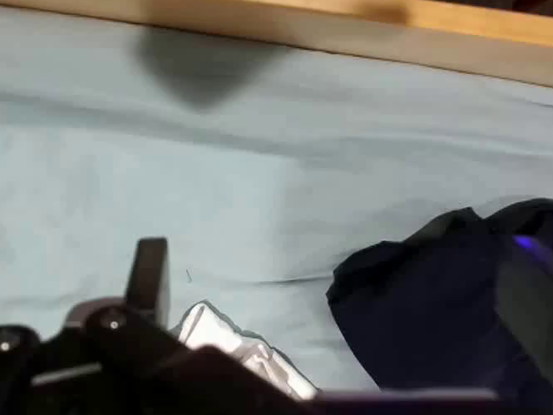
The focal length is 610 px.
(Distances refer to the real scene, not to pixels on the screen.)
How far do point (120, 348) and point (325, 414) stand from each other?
0.037 metres

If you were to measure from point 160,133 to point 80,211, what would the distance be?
0.354ft

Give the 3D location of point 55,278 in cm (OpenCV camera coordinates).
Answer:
(-21.4, 6.8, 57.4)

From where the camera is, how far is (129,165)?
1.871 ft

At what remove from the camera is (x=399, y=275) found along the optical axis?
1.822ft

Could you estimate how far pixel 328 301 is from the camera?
1.937ft

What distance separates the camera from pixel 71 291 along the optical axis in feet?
1.890

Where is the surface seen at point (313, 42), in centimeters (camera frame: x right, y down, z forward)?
(3.1, -14.5, 54.1)

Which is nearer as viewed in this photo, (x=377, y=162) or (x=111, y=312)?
(x=111, y=312)

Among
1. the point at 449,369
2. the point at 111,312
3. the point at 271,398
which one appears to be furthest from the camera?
the point at 449,369

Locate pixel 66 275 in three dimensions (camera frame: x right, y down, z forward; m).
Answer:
(-0.204, 0.066, 0.575)

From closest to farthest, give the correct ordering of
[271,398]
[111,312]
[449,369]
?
[271,398], [111,312], [449,369]

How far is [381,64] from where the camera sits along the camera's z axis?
1.897 feet

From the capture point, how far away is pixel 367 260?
0.573 meters

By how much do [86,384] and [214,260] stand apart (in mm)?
476

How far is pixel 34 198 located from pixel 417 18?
0.374 meters

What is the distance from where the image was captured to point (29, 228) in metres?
0.568

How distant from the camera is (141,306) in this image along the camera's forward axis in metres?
0.123

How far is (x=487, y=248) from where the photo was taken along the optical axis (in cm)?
53.4

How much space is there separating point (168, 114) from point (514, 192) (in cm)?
33.3

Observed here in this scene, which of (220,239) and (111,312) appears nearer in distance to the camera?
(111,312)

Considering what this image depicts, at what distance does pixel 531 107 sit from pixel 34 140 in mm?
468
